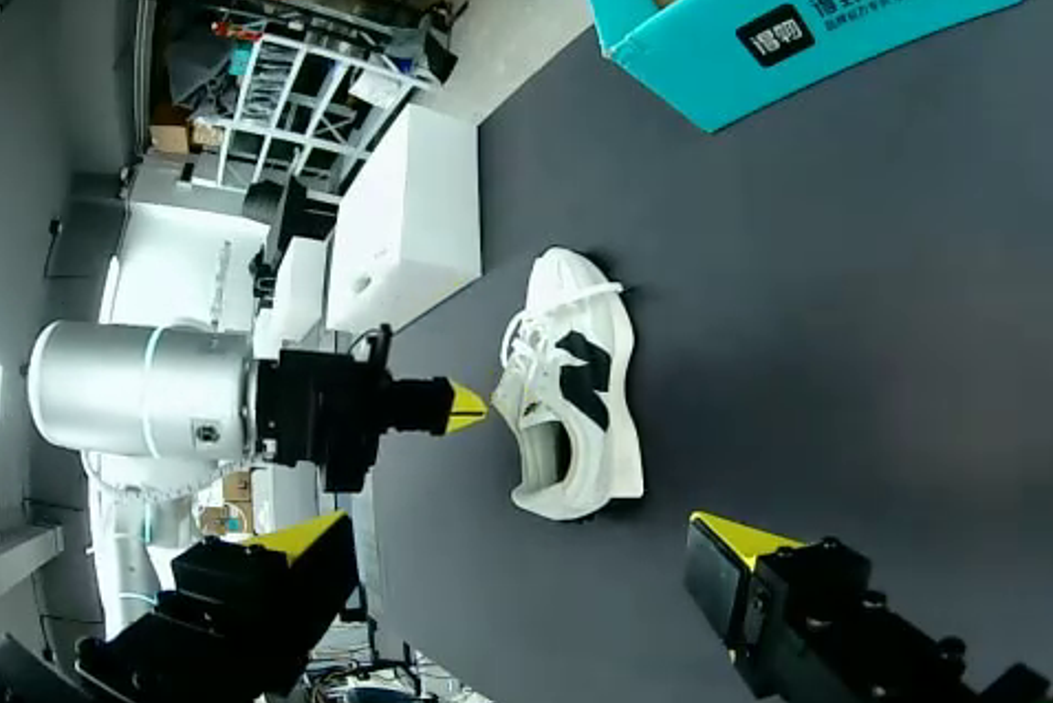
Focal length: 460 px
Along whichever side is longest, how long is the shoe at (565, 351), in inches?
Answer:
11 in or so.
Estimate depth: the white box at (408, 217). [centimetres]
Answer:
63 cm.
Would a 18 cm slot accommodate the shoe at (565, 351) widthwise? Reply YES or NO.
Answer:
YES
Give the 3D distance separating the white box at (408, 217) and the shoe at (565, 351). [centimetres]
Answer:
34 cm
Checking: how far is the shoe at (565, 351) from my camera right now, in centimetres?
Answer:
The camera is 44 cm from the shoe at (565, 351).
